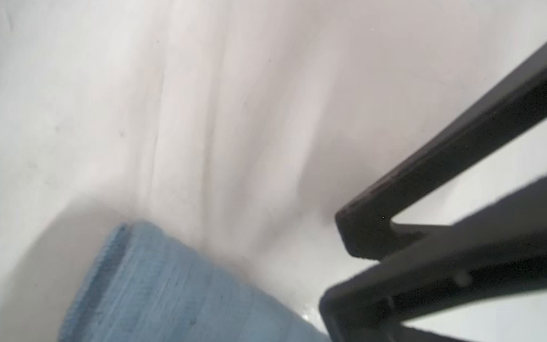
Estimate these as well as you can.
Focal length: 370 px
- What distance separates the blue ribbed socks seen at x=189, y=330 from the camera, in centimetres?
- 8.4 centimetres.
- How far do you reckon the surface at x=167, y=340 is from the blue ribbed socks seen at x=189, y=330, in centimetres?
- 0.6 centimetres.
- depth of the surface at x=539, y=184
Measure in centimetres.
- 6.6 centimetres.
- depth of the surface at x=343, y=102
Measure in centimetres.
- 14.3 centimetres.
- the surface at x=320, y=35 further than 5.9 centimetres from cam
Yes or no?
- Yes.
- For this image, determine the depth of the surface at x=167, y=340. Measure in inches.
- 3.2 inches.
